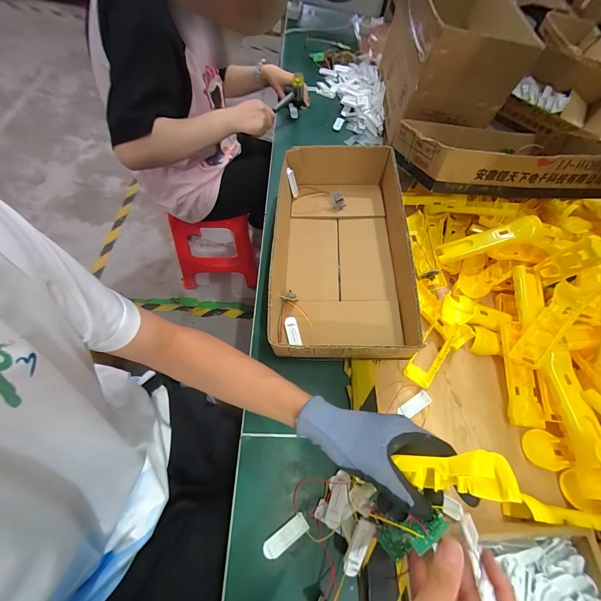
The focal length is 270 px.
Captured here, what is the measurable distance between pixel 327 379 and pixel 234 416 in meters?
0.221

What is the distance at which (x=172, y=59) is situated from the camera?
0.579 metres

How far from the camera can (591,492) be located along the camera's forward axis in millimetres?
349

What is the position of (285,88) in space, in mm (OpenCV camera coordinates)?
(-44, -611, 777)

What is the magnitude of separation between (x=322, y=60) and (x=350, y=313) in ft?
3.110

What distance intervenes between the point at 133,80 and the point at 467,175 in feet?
2.506

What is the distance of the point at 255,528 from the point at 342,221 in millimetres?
529

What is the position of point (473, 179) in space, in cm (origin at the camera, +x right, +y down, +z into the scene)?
(30.4, -21.3, 47.6)

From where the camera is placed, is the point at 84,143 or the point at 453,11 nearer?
the point at 453,11

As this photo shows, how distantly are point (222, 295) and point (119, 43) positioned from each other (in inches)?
35.80

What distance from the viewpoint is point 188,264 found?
3.937 ft

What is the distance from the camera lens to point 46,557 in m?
0.235

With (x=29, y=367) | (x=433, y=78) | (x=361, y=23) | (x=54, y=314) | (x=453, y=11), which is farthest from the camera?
(x=361, y=23)

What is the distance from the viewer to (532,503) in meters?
0.337

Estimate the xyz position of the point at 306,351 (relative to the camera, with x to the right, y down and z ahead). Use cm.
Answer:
(0.9, 7.2, 38.2)

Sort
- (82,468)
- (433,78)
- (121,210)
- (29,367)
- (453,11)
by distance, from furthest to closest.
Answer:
(121,210) → (453,11) → (433,78) → (82,468) → (29,367)

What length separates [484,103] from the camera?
592 mm

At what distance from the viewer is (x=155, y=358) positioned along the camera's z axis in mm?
352

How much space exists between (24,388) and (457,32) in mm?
803

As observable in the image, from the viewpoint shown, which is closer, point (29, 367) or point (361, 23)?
point (29, 367)

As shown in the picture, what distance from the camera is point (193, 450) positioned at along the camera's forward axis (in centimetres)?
45.2

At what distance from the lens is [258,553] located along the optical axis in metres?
0.323

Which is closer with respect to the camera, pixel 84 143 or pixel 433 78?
pixel 433 78
